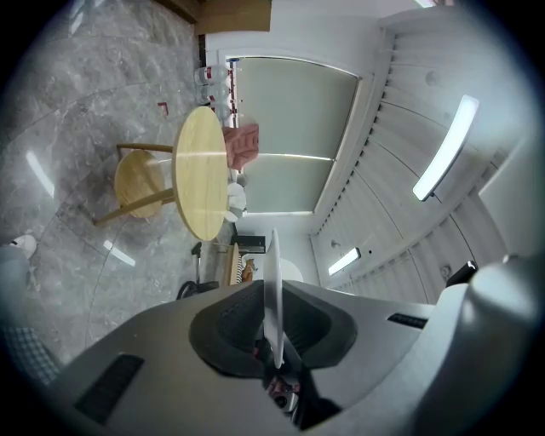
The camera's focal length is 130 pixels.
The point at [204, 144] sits 0.41 metres from the camera.
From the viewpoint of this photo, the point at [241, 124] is 1.91 metres away.
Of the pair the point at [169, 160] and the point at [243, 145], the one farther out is the point at [243, 145].
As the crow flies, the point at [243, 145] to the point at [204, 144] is 1.92 metres.
